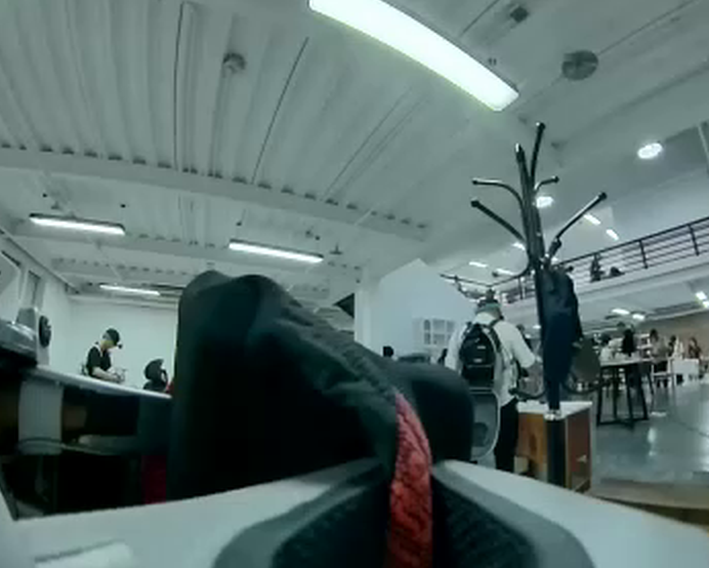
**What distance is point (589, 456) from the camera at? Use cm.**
165.1 cm

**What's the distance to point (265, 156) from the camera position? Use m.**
2.635 m

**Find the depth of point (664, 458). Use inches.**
55.1 in

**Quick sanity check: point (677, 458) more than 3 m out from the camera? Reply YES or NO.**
NO

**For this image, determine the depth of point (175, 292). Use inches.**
207.0 in

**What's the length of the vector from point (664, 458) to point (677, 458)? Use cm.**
9.9 cm

